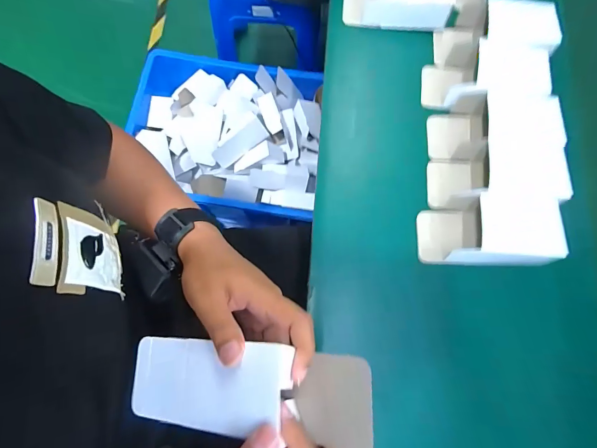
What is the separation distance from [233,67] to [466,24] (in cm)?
61.7

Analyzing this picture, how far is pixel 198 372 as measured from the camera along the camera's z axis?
0.834ft

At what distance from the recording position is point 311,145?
844 mm

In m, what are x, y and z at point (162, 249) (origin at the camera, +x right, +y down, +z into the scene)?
(-0.138, 0.025, 0.320)

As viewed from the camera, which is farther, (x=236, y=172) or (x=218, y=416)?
(x=236, y=172)

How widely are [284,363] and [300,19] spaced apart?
920mm

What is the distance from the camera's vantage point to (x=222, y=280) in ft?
0.85

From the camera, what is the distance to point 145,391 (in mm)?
266

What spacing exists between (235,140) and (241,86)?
215 millimetres

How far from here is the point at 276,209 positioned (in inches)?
30.62

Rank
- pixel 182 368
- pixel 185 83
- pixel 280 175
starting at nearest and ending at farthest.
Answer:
pixel 182 368, pixel 280 175, pixel 185 83

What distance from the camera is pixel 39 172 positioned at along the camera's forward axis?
8.59 inches

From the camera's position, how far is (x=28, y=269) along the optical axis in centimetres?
19.8

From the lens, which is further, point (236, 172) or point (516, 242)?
point (236, 172)

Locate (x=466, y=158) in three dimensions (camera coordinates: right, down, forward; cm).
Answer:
(21.7, -8.4, 40.9)

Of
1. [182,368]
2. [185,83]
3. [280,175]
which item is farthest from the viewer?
[185,83]

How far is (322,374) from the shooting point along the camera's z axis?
247 mm

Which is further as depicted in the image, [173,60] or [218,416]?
[173,60]

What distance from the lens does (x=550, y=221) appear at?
1.157ft

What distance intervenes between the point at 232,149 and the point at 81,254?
57.5cm

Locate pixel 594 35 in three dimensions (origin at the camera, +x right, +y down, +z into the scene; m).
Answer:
(0.504, -0.321, 0.538)

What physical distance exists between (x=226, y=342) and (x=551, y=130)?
0.43 metres

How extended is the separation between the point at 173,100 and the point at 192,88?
6.5 cm
